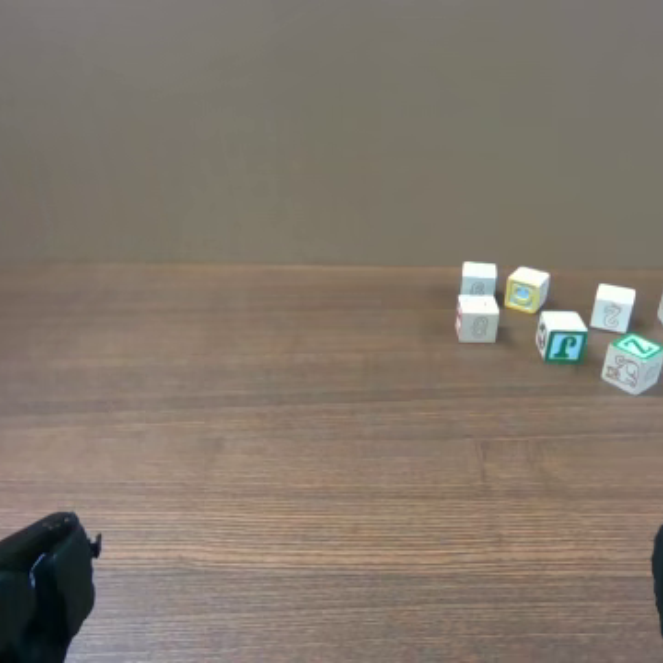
[request] If a hook dragged the green-faced cube at <558, 323> horizontally until it reached the nearer side edge of the picture, would it move right or left?
[reply] Right.
[request] Which side of the green-faced cube at <558, 323> do I nudge, right or left, so it ends up farther from the middle of the image?
[reply] Left.
[request] Would you be wrong to say the pale soccer-ball cube at <477, 312> is in neither the centre nor the left of the picture?
[reply] No.
